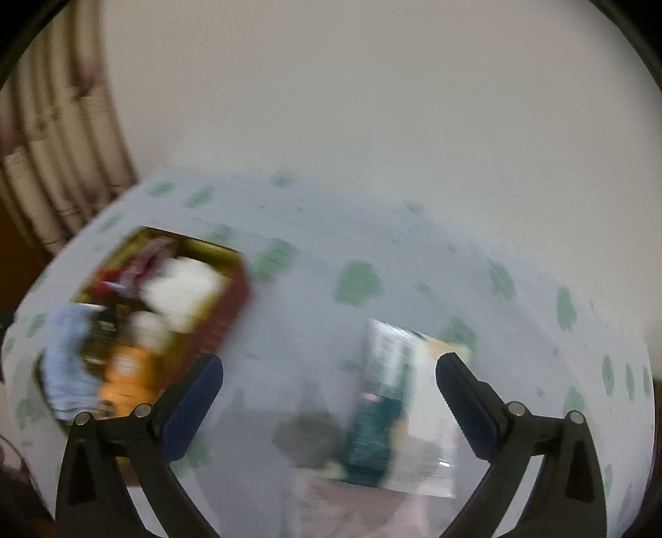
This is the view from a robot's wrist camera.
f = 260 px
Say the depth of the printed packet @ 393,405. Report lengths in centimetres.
16.3 centimetres.
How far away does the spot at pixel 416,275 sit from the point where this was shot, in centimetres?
It's 27.3 centimetres away.
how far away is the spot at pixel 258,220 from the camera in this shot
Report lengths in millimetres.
Its depth is about 328 millimetres.
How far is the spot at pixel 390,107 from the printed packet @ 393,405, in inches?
Approximately 12.3 inches.
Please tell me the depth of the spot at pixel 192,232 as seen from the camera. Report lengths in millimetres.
316 millimetres from the camera.
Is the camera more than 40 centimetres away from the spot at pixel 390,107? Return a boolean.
False
